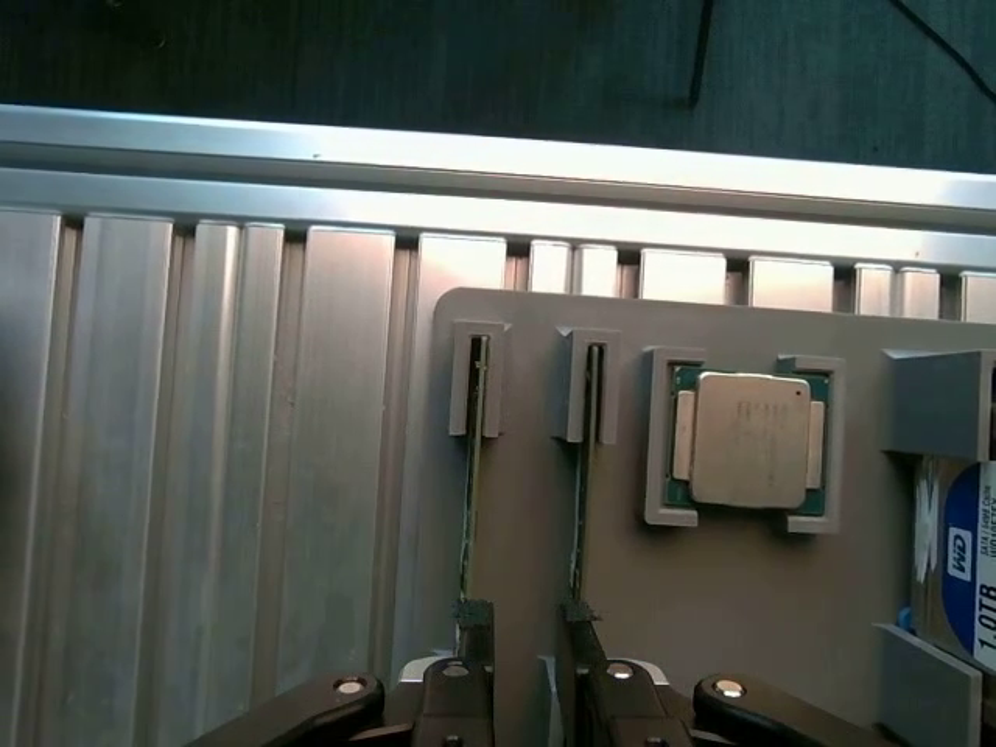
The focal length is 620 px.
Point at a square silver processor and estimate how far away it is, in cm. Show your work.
Position in the image: (752, 419)
Endpoints: (746, 506), (754, 375)
Apparent size = √((754 - 746)² + (506 - 375)²) = 131 px
Actual size ≈ 4.2 cm
Distance = focal length × actual size / apparent size = 620 × 4.2 / 131 = 19.9 cm
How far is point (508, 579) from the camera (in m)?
0.208
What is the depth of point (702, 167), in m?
0.224
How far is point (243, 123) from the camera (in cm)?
22.0
